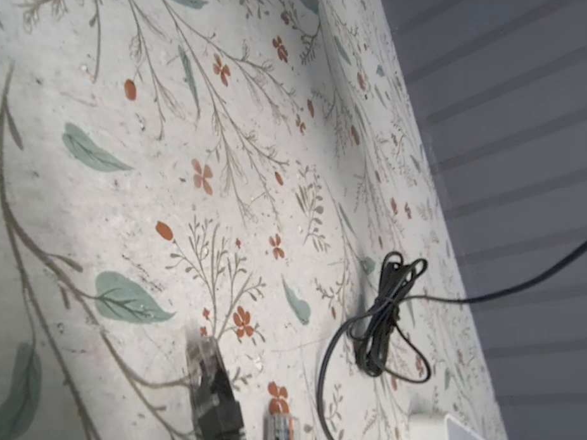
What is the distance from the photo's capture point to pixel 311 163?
27.4 cm

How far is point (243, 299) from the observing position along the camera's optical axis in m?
0.174

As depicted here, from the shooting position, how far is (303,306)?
0.716 feet

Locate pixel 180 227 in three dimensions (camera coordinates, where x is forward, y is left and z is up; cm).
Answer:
(15.3, 4.2, -0.3)

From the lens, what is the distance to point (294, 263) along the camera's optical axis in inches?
8.75

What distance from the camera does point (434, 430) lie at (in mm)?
289

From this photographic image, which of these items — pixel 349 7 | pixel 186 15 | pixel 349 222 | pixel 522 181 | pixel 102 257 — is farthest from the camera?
pixel 522 181

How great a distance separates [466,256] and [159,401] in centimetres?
54.5

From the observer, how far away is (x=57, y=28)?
12.8 cm

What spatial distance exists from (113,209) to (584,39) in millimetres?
571

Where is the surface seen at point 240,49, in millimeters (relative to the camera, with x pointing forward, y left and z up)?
(234, 30, 82)

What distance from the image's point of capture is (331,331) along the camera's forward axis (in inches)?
9.32

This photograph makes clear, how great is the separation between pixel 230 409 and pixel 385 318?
150 millimetres

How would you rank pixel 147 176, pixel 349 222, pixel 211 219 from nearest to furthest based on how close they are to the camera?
pixel 147 176 → pixel 211 219 → pixel 349 222

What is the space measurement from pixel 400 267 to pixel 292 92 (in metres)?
0.118

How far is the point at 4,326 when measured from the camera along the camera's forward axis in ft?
0.283

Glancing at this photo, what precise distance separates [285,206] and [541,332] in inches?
18.45

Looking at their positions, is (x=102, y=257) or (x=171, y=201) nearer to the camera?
(x=102, y=257)

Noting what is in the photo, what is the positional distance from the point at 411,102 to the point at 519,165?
142 millimetres

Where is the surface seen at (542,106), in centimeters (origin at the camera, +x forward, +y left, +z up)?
(57.1, -25.9, 11.0)

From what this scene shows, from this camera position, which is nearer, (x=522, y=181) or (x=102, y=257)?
(x=102, y=257)

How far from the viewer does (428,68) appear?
617 millimetres

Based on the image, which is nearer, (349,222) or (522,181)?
(349,222)
